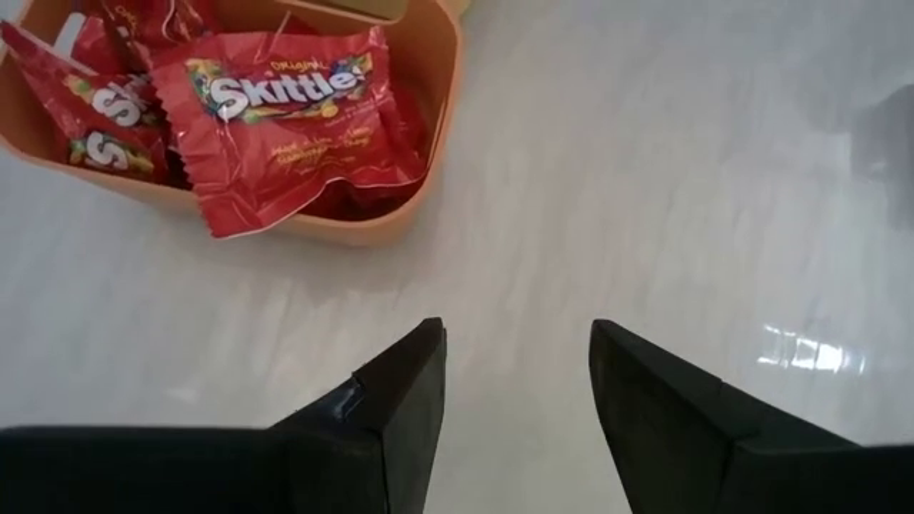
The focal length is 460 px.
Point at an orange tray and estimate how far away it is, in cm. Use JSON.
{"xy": [423, 34], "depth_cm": 19.3}
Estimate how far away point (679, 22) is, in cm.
26.7
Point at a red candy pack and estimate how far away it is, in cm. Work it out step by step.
Position in the image: (283, 114)
Edges: (179, 148), (391, 94)
Apparent span = √((391 − 179)² + (148 − 94)²) = 219 px
Real span ≈ 7.1 cm
Depth = focal length × real span ÷ apparent span = 460 × 7.1 ÷ 219 = 14.9 cm
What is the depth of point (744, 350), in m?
0.222
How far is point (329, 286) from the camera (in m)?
0.210
